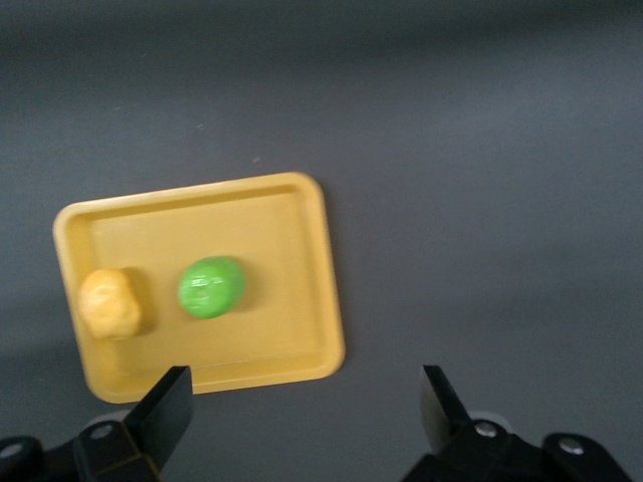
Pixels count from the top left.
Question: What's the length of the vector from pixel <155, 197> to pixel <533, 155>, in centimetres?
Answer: 47.4 centimetres

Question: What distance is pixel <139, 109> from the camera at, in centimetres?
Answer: 47.5 centimetres

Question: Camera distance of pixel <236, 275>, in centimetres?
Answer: 46.8 centimetres

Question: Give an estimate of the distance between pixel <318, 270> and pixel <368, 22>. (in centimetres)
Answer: 30.7 centimetres

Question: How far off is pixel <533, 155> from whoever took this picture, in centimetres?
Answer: 48.9 centimetres

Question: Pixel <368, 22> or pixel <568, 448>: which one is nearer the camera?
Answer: Pixel <568, 448>

